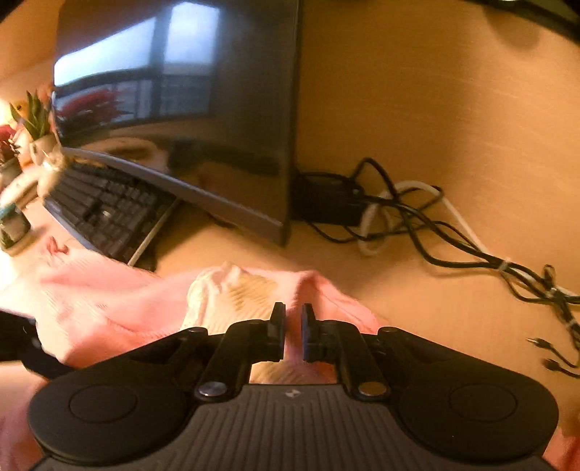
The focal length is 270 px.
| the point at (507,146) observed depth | 20.4 cm |
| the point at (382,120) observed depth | 28.4 cm |
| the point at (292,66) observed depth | 11.7 cm |
